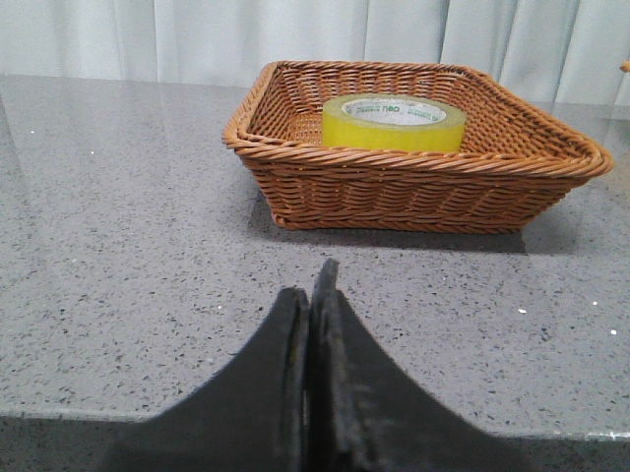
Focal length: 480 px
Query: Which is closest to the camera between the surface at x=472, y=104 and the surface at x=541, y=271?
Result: the surface at x=541, y=271
